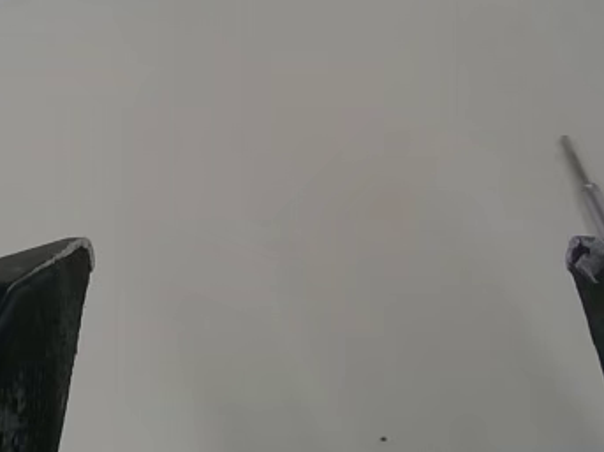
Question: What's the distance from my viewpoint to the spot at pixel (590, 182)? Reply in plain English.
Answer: In camera coordinates, the spot at pixel (590, 182) has a depth of 0.234 m.

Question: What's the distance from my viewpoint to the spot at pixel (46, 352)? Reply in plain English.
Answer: In camera coordinates, the spot at pixel (46, 352) has a depth of 0.080 m.

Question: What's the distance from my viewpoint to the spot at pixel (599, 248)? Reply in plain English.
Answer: In camera coordinates, the spot at pixel (599, 248) has a depth of 0.098 m.

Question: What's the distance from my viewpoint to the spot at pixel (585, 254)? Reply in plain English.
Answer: In camera coordinates, the spot at pixel (585, 254) has a depth of 0.102 m.

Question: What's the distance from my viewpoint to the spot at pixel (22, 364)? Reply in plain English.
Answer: In camera coordinates, the spot at pixel (22, 364) has a depth of 0.072 m.

